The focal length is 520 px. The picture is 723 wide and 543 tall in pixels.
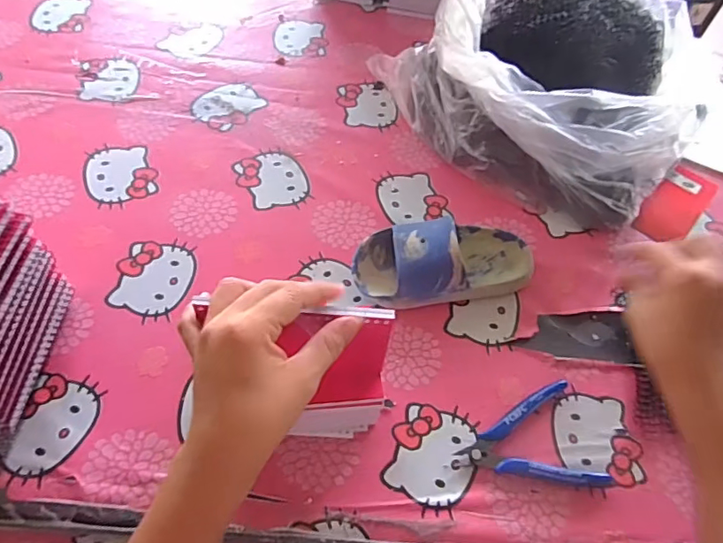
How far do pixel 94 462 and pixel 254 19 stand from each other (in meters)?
0.600

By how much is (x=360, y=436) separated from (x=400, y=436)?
34 millimetres

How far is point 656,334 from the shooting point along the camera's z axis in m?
0.377

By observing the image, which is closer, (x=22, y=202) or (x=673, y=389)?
(x=673, y=389)

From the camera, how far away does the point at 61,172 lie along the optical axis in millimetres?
563

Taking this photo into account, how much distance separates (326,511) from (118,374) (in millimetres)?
212

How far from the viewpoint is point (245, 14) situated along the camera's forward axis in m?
0.738

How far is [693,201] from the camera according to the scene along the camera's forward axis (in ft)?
1.998

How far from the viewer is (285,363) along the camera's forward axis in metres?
0.296

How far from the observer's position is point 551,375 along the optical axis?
1.564 ft

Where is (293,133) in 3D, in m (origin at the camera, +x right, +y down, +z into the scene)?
(-0.081, -0.162, 0.614)

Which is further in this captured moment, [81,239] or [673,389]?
[81,239]

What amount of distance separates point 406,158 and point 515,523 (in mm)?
393

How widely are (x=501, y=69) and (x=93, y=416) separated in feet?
1.564

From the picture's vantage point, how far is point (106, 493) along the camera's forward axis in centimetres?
39.9

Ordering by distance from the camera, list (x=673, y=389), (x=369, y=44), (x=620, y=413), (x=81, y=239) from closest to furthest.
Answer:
(x=673, y=389), (x=620, y=413), (x=81, y=239), (x=369, y=44)

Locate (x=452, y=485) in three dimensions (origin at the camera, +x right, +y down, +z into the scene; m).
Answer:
(0.073, 0.172, 0.420)

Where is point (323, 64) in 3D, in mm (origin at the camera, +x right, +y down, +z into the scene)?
(-51, -273, 686)

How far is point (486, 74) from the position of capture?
0.480m

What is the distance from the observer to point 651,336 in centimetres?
37.9

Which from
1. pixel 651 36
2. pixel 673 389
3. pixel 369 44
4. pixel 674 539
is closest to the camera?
pixel 673 389

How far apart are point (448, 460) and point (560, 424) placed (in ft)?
0.354
